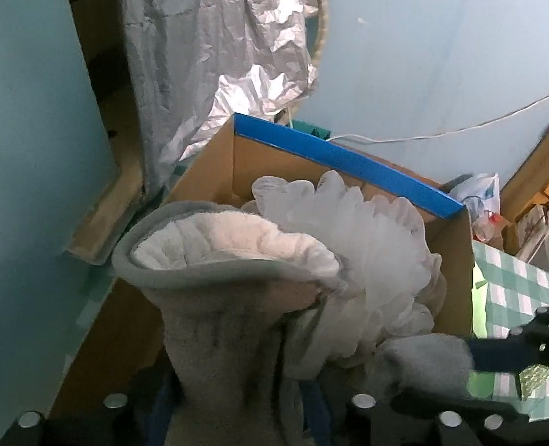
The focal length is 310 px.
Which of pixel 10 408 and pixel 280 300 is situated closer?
pixel 280 300

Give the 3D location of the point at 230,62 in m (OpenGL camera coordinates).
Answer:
(-0.057, 0.237, -0.394)

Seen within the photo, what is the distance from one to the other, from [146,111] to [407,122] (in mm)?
1240

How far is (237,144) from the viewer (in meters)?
0.28

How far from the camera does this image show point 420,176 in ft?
4.59

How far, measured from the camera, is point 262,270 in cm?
8.5

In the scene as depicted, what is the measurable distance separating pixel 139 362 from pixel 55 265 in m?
0.12

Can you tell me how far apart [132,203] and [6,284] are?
148mm

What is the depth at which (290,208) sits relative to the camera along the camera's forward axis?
0.18 m

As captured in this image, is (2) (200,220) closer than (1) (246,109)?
Yes

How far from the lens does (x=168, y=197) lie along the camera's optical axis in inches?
7.61

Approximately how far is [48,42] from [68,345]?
0.29 meters

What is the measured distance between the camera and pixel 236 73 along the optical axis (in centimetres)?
41.8

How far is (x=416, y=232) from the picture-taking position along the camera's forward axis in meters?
0.20

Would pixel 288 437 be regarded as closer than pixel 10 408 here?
Yes

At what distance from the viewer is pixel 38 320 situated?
0.682 ft

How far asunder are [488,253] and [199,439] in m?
0.43

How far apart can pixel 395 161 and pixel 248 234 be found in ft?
4.73

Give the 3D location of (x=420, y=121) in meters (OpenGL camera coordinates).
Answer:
(0.645, 0.458, -1.171)

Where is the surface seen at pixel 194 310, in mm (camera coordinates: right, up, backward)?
(-23, -26, -84)

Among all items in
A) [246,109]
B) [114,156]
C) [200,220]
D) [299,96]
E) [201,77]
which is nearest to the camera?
[200,220]

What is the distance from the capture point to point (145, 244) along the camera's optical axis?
96mm

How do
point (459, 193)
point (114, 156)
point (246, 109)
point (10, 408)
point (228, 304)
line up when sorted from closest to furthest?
1. point (228, 304)
2. point (10, 408)
3. point (114, 156)
4. point (246, 109)
5. point (459, 193)
